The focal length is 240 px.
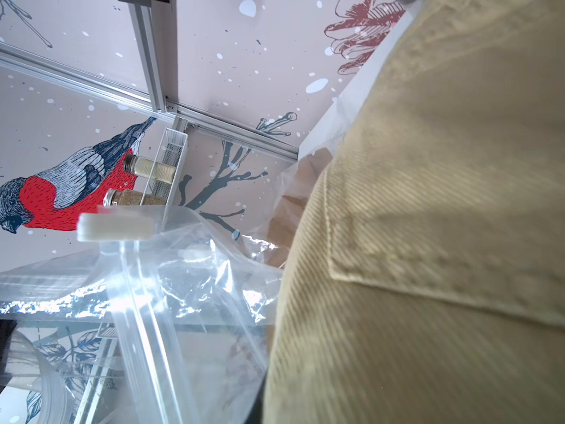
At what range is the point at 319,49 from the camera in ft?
1.63

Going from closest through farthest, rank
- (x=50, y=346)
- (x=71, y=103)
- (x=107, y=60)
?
(x=50, y=346) → (x=107, y=60) → (x=71, y=103)

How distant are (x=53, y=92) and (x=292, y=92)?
2.009ft

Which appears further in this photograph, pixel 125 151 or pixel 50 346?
pixel 125 151

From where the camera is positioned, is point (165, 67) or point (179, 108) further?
point (179, 108)

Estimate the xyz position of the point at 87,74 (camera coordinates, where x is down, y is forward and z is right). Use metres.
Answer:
(-0.335, 0.660, -0.505)

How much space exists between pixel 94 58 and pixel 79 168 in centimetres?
25.3

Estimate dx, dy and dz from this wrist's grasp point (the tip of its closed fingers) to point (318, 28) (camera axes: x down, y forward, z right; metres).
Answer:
(-0.387, 0.364, 0.064)

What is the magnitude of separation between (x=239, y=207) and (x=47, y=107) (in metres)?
0.53

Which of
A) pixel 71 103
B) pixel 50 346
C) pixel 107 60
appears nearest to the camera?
pixel 50 346

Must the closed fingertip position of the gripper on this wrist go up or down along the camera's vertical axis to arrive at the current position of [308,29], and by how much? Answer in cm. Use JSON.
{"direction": "up", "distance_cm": 38.9}

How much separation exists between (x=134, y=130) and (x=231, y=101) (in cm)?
28.4

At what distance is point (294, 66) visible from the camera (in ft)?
1.80

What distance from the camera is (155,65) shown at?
553mm

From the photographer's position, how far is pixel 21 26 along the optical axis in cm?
56.7

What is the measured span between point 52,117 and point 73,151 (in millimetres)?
94

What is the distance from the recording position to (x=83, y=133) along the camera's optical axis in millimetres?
660

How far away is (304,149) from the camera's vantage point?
710mm

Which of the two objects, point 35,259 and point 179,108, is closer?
point 35,259

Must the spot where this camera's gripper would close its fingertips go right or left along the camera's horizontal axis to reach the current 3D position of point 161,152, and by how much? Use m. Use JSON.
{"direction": "left", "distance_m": 0.304}

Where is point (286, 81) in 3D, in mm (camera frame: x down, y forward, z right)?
(-304, 592, 13)

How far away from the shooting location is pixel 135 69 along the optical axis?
62.7 centimetres

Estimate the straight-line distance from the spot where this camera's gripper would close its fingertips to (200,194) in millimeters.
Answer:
684

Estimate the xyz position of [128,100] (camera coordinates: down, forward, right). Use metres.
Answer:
(-0.287, 0.693, -0.423)

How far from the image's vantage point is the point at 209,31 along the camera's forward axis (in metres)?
0.51

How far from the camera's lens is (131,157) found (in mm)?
580

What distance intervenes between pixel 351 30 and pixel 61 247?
30.61 inches
